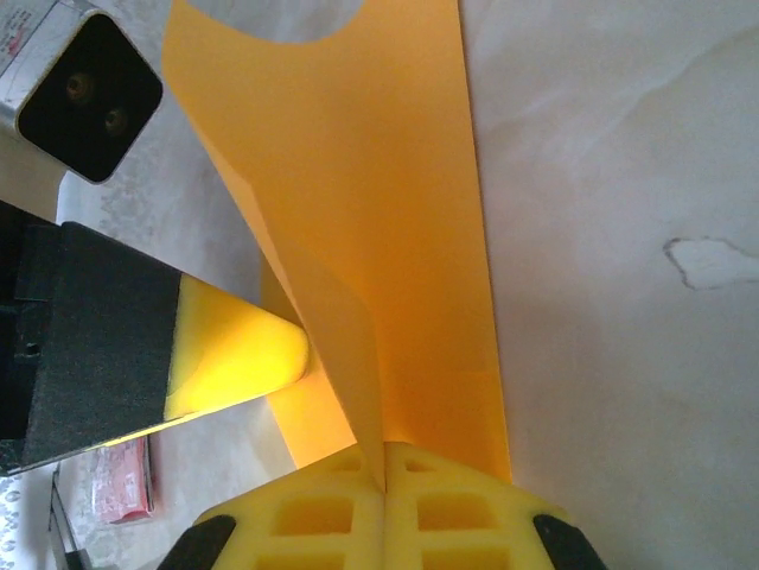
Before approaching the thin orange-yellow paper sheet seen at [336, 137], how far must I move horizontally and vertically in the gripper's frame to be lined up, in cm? Left 1.2 centimetres, up 5.5 centimetres.
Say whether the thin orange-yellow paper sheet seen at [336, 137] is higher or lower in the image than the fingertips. Higher.
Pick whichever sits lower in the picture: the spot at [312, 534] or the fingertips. The spot at [312, 534].
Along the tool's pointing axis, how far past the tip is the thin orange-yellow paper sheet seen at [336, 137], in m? ~0.061 metres.
